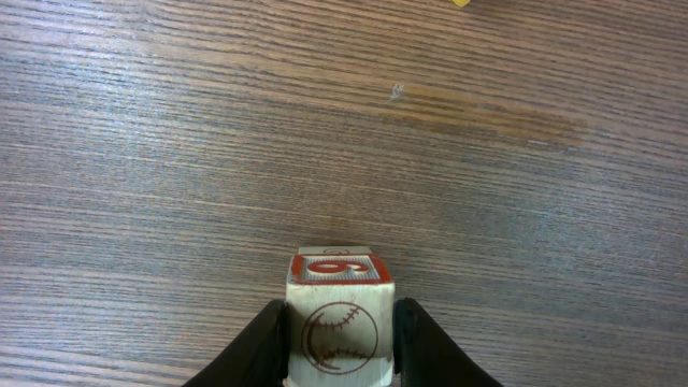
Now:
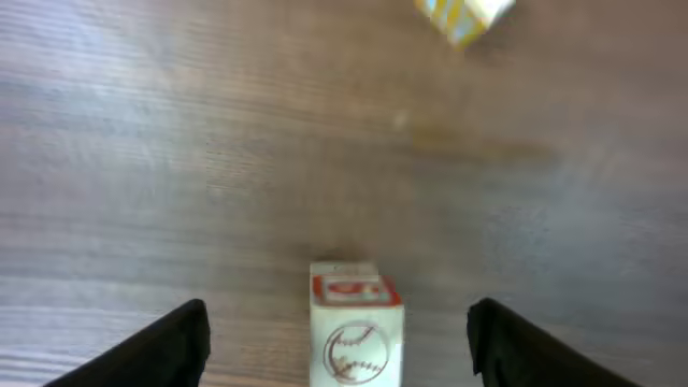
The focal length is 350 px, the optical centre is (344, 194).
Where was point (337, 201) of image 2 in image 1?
[328, 179]
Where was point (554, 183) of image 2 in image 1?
[569, 158]
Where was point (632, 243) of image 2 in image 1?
[660, 225]
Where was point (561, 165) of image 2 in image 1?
[577, 137]
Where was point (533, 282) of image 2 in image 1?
[548, 268]
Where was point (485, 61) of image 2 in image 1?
[489, 24]
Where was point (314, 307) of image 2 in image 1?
[290, 286]
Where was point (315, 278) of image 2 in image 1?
[296, 258]
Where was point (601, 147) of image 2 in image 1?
[622, 118]
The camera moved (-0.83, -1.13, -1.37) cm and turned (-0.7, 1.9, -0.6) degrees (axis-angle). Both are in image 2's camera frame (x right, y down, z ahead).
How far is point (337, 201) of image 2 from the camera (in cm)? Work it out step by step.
Same point in image 1: (328, 179)
Lens distortion: small
With the camera's turn undone = (328, 179) rotated by (0.7, -1.9, 0.6) degrees = (317, 174)
Shift in y = 174 − 201 = -27 px
Pixels from centre = 174 − 194 = -20 px
Depth = (focal length × move down − pixels from centre × move ahead) / shift = (350 × (-1.13) − (-20) × (-1.37)) / (-27) = (-395.5 − 27.4) / (-27) = -422.9 / (-27) = 15.7 cm
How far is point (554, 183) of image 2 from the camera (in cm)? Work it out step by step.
Same point in image 1: (569, 158)
Lens distortion: small
With the camera's turn undone = (569, 158) rotated by (0.7, -1.9, 0.6) degrees = (554, 157)
Shift in y = 157 − 183 = -26 px
Pixels from centre = 157 − 194 = -37 px
Depth = (focal length × move down − pixels from centre × move ahead) / shift = (350 × (-1.13) − (-37) × (-1.37)) / (-26) = (-395.5 − 50.69) / (-26) = -446.19 / (-26) = 17.2 cm
